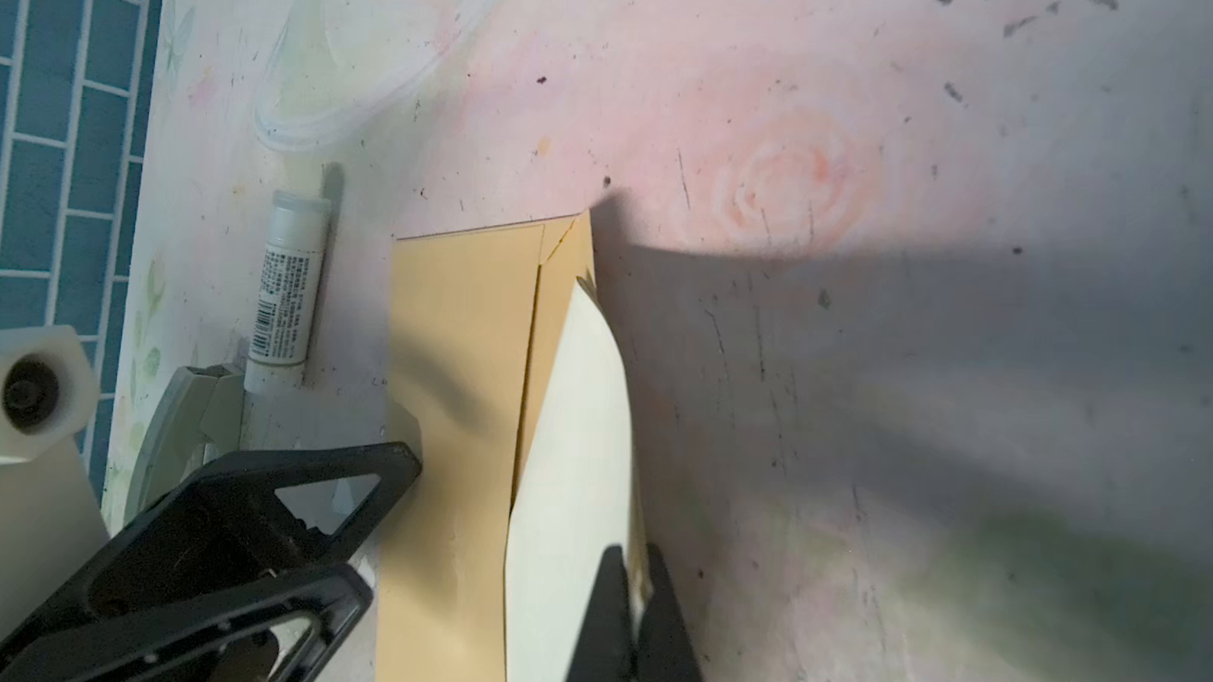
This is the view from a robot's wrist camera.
Sanity check: how long is the white glue stick really?

approx. 92 millimeters

Let me know the depth of the white glue stick.

approx. 255 millimeters

